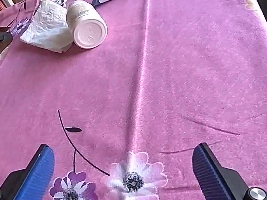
From the lens, the tablecloth @ (151, 76) is about 0.23 meters away.
The camera sees the white bottle @ (86, 25) at a depth of 0.27 meters.
A grasp on the white bottle @ (86, 25) requires a jaw opening of about 0.04 meters.
